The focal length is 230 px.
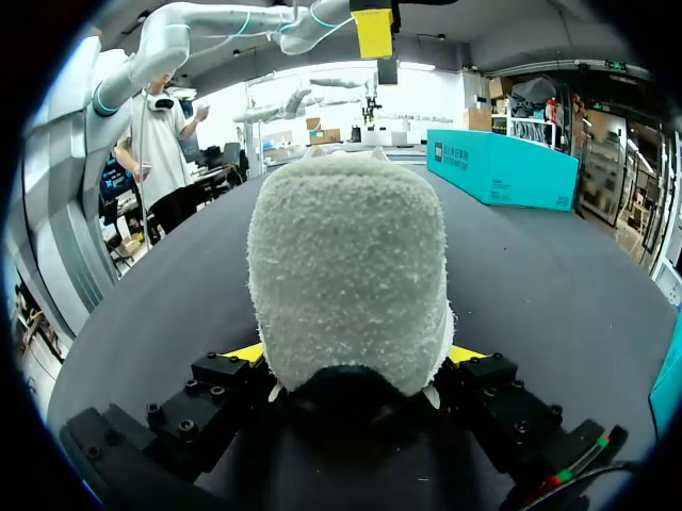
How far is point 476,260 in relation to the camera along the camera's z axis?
0.702 ft

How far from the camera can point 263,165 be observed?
6.677 ft

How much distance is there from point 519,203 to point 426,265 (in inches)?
17.57

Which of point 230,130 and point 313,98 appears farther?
point 230,130

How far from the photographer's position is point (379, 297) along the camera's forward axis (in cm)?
6.1

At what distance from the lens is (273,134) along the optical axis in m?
3.666

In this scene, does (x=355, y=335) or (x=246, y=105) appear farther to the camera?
(x=246, y=105)

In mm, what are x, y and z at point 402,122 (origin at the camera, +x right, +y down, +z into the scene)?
(829, -2489, 3383)

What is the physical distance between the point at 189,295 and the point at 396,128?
13.762 ft

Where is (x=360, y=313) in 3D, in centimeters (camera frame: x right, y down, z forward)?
(0.1, 1.4, 6.2)

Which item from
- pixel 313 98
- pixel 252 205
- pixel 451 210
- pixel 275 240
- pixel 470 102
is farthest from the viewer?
pixel 470 102

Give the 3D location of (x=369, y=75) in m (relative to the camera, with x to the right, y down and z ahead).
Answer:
(0.099, -1.373, 1.214)

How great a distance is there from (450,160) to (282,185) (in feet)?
1.795

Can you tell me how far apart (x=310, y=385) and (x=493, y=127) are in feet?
16.783

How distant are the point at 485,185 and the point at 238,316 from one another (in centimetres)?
42.9

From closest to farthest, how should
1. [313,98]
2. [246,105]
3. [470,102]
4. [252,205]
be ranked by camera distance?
[252,205]
[246,105]
[313,98]
[470,102]

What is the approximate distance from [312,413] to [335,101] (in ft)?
8.366

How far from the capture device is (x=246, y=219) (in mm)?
361

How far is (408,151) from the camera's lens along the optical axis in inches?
50.30

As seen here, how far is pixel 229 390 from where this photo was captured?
62 mm

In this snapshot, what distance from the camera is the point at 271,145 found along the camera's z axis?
377.8 cm

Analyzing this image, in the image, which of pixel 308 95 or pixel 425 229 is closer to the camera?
pixel 425 229

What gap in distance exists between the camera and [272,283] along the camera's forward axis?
0.205ft
